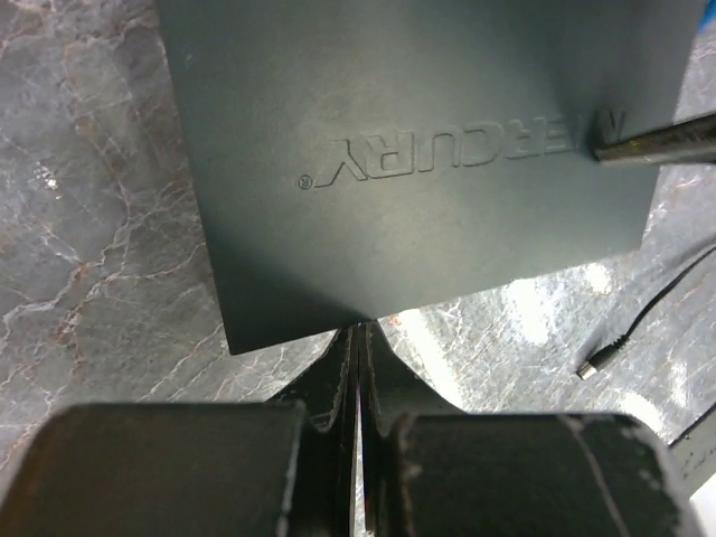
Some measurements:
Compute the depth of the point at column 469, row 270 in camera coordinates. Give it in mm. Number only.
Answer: 143
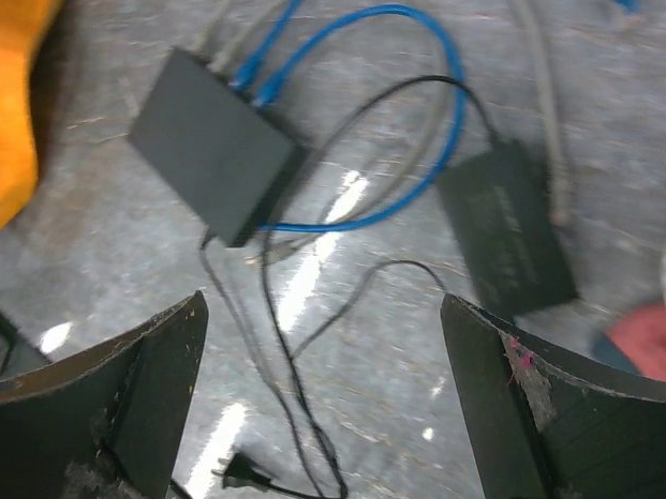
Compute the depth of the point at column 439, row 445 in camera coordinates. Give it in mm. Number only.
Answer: 323
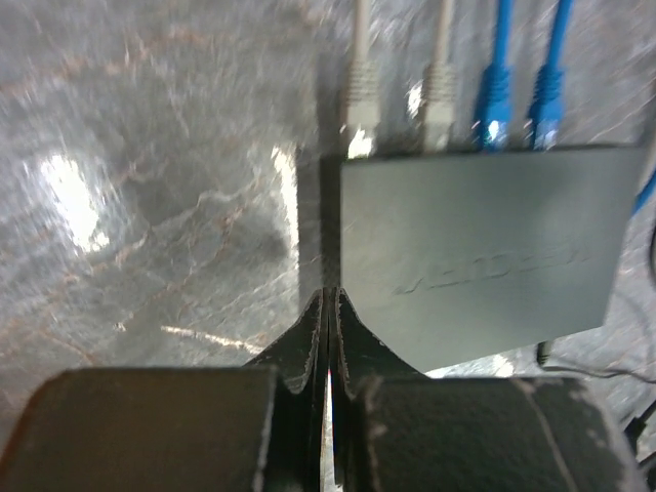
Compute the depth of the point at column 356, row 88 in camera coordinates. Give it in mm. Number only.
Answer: 148
